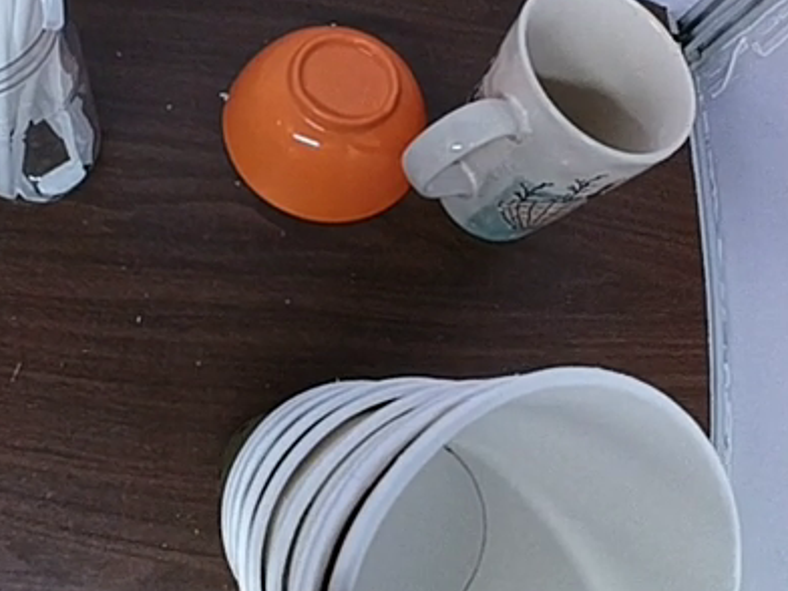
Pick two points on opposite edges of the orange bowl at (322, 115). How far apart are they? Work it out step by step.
Actual size ~ 10.3 cm
Opposite edges: (298, 215), (348, 29)
Size in pixels = sqrt((348 - 298)**2 + (215 - 29)**2) = 193 px
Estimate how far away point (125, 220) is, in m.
0.35
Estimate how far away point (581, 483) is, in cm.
14.3
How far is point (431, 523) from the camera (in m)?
0.17
